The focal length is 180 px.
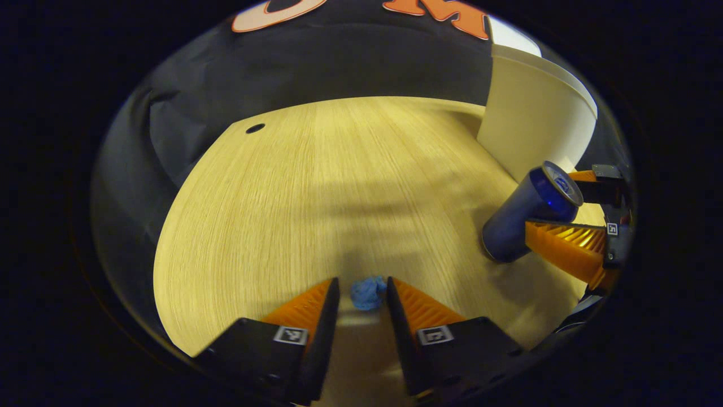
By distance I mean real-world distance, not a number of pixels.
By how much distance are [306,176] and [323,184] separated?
0.036m

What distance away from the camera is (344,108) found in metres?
0.427

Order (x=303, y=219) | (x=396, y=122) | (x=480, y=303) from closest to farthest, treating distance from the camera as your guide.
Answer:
(x=480, y=303) → (x=303, y=219) → (x=396, y=122)

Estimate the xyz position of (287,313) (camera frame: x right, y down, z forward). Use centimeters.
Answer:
(-4.4, 7.2, 8.5)

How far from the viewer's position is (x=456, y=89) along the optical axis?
455 millimetres

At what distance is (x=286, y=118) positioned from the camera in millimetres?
414

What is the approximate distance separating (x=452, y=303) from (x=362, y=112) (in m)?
0.478

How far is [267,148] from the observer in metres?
0.316

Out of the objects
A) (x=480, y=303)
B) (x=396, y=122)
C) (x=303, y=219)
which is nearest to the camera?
(x=480, y=303)

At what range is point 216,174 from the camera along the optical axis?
27.8 cm

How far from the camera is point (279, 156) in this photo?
11.49 inches

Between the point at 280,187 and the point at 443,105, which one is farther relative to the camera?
the point at 443,105

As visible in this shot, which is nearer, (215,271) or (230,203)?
(215,271)

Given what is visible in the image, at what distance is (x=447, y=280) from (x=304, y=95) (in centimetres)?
64.0

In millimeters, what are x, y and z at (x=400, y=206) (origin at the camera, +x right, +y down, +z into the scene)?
(47, -2, 211)

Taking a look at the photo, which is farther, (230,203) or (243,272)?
(230,203)

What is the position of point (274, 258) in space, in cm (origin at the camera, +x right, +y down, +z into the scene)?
(-9.3, 6.1, 17.2)

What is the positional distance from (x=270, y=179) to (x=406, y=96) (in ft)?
1.870

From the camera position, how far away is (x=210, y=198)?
0.236m

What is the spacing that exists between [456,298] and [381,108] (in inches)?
19.71

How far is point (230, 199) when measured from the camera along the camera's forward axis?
231 mm

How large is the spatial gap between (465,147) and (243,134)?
0.545m

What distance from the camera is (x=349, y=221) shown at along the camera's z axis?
20.0 centimetres
